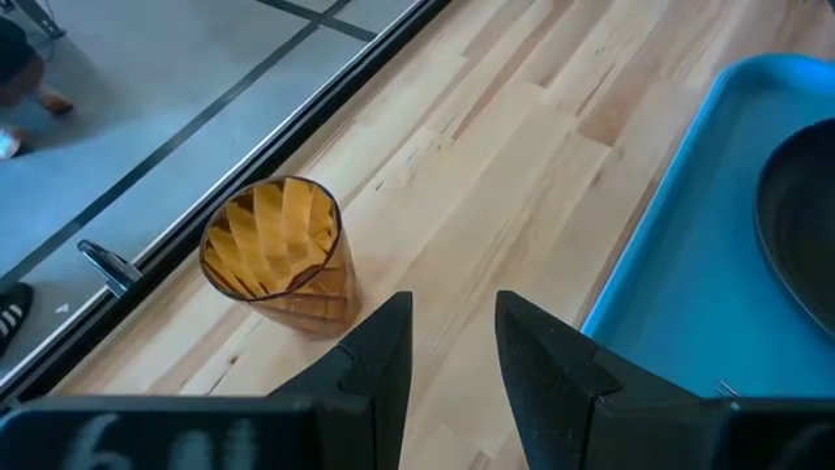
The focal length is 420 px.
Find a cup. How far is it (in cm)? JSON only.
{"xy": [277, 263], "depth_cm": 33.6}
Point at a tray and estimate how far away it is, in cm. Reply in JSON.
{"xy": [697, 315], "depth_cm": 31.6}
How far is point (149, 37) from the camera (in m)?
2.157
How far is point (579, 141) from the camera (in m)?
0.417
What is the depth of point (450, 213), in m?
0.390
